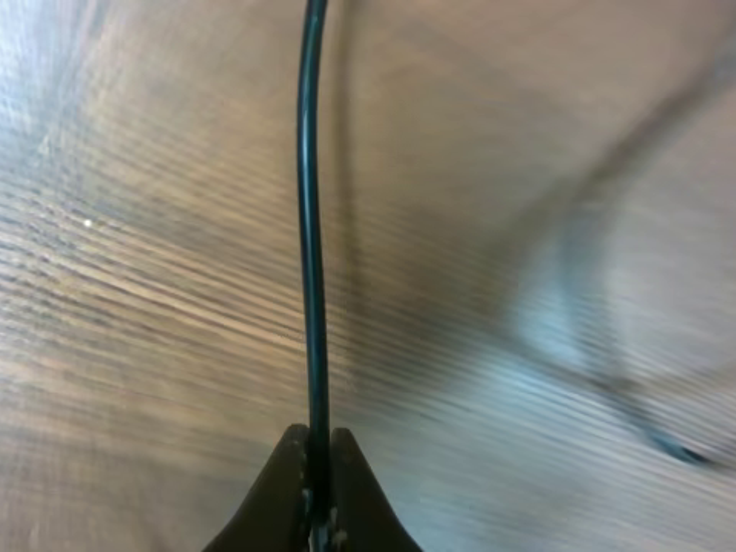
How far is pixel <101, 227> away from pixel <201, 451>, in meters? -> 0.060 m.
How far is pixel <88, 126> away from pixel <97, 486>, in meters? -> 0.085 m.
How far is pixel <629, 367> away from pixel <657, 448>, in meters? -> 0.037 m.
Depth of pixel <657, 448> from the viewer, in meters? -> 0.174 m.
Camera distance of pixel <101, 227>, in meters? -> 0.100 m.
